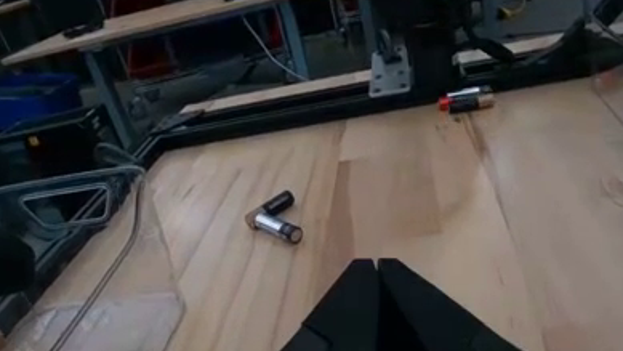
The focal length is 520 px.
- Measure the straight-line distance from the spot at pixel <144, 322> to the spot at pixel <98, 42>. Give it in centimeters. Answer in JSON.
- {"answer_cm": 276.3}
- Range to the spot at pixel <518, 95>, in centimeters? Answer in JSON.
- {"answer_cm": 59.1}
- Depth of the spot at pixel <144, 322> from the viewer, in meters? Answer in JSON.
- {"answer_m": 0.381}
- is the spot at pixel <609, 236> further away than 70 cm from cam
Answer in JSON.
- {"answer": false}
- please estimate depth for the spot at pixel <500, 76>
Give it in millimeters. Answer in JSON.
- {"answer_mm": 605}
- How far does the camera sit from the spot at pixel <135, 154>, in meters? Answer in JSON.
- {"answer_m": 0.669}
